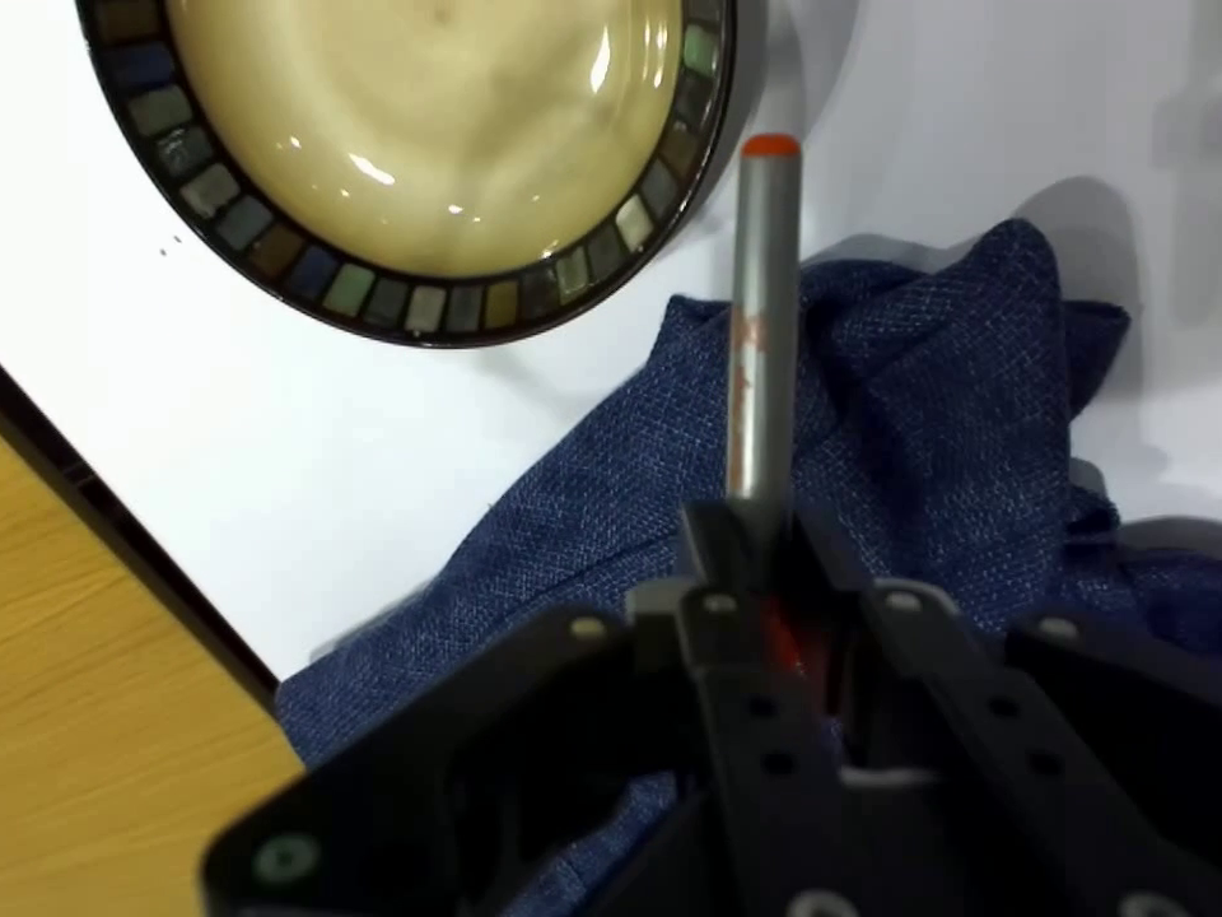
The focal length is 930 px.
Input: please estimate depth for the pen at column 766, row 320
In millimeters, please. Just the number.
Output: 151
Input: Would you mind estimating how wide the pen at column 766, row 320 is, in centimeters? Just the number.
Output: 1.1
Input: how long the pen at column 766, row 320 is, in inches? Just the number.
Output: 2.6
